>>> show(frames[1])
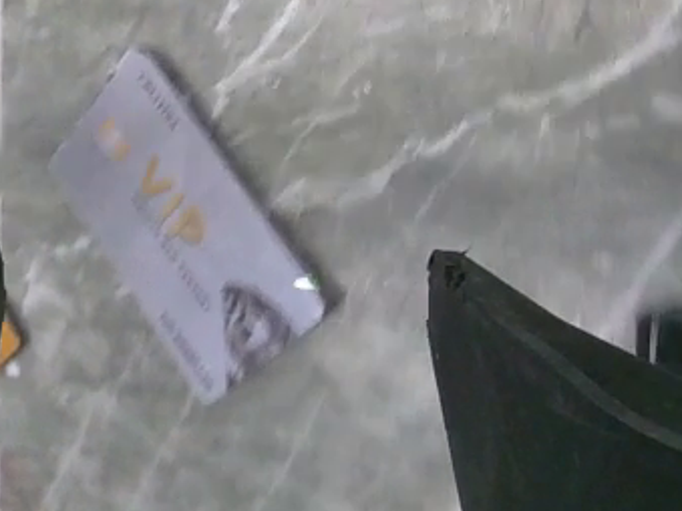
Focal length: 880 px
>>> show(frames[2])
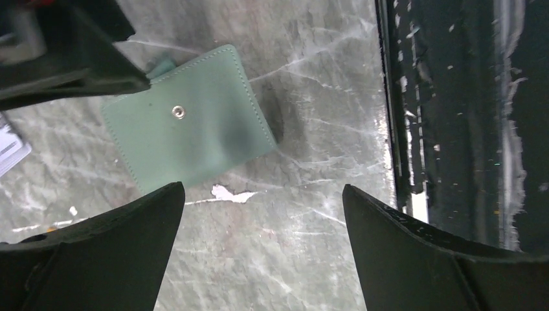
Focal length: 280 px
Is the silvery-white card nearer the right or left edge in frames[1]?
Left.
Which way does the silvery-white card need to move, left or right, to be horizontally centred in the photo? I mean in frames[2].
Right.
